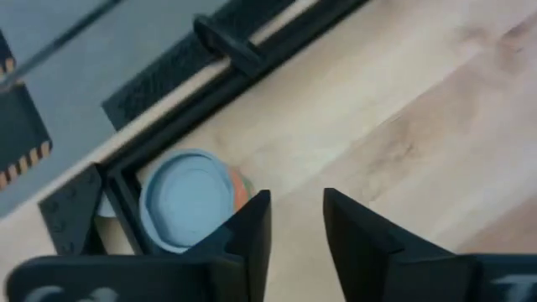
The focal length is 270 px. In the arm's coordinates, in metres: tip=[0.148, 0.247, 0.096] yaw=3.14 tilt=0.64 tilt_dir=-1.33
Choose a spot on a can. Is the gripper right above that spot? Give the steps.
Can: at (196, 191)
Where the gripper would land: (309, 214)
Gap right in the picture ~ -0.082 m
Gap up in the picture ~ 0.016 m
Picture right, in the arm's axes = (cos(yaw), sin(yaw)) = (cos(3.14), sin(3.14)) = (-1.000, 0.002)
Picture up, in the arm's axes = (-sin(yaw), cos(yaw)) = (-0.002, -1.000)
Move = gap right * picture right + gap up * picture up = -0.082 * (-1.000, 0.002) + 0.016 * (-0.002, -1.000) = (0.082, -0.016) m
Goal = tip + move = (0.148, 0.247) + (0.082, -0.016) = (0.230, 0.231) m
Length of the move = sqrt(0.082**2 + (-0.016)**2) = 0.084 m
Lined up (within 0.02 m)? 0.084 >= 0.02, so no
